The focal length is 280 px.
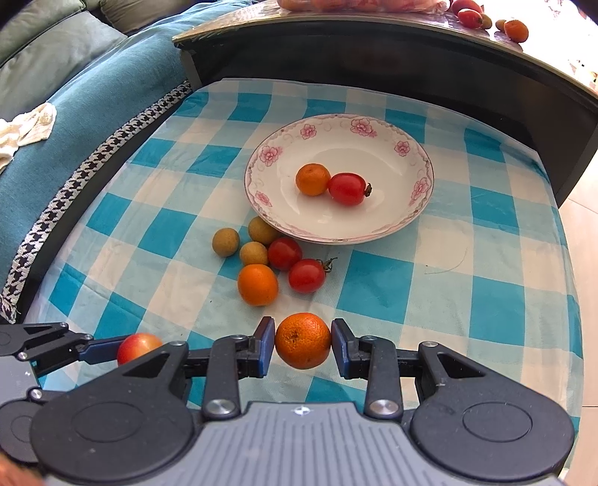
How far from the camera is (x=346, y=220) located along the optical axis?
0.252 m

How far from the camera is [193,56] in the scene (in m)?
0.331

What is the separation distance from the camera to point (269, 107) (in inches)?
14.39

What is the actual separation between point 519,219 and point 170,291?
1.198 ft

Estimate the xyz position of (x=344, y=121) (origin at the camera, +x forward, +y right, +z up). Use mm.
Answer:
(297, 50, 164)

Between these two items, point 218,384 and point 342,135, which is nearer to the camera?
point 218,384

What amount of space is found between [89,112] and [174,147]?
0.149 m

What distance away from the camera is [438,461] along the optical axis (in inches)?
1.47

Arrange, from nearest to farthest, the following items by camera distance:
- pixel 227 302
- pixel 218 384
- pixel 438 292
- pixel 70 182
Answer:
1. pixel 218 384
2. pixel 438 292
3. pixel 227 302
4. pixel 70 182

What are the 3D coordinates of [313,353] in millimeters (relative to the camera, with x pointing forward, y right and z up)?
(128, 5, -45)

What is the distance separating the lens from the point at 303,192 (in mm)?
266

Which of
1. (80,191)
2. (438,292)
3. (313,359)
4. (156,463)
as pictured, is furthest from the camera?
(80,191)

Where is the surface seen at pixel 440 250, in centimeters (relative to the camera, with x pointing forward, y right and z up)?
(23.0, 12.6, 0.9)

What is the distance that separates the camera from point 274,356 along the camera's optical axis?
206 mm

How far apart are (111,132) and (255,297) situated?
332mm

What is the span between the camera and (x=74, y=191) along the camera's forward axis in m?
0.267

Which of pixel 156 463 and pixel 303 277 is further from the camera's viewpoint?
pixel 303 277

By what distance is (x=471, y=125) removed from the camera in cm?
28.1

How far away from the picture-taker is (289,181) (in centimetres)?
28.5

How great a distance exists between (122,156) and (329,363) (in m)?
0.396

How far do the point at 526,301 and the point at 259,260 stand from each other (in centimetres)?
24.5

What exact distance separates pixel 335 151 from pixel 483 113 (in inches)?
8.47

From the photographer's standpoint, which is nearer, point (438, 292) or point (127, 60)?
point (438, 292)
